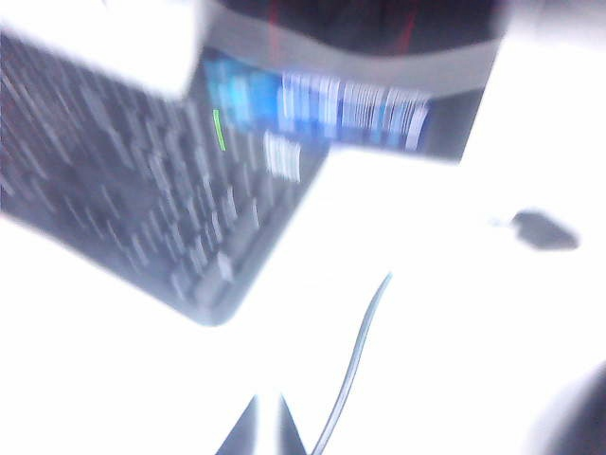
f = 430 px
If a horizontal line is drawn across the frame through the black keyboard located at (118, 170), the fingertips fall below it.
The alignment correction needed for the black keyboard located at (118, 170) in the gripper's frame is 12.7 cm left and 4.2 cm down.
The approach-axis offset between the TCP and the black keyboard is 21.0 cm.
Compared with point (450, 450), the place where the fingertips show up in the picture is higher.
